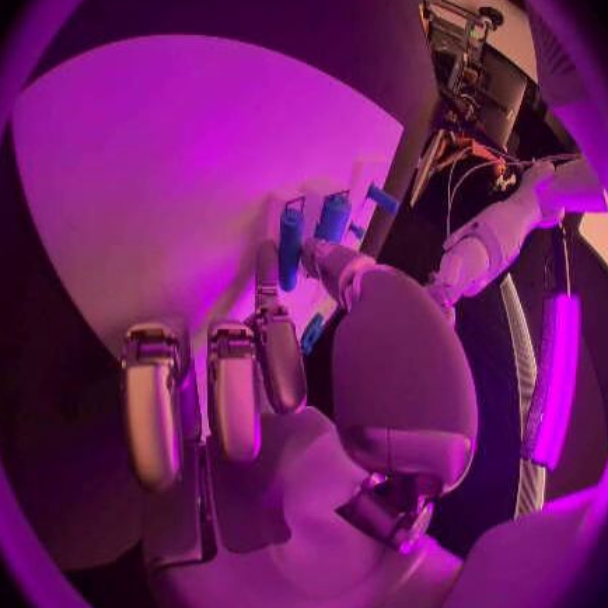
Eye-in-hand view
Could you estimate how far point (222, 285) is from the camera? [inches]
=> approximately 4.7 in
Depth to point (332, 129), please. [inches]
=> approximately 4.8 in
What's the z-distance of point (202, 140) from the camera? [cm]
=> approximately 6.2 cm
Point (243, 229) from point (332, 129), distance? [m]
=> approximately 0.094 m
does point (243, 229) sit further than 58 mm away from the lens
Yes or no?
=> yes
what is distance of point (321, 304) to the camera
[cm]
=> approximately 34.3 cm
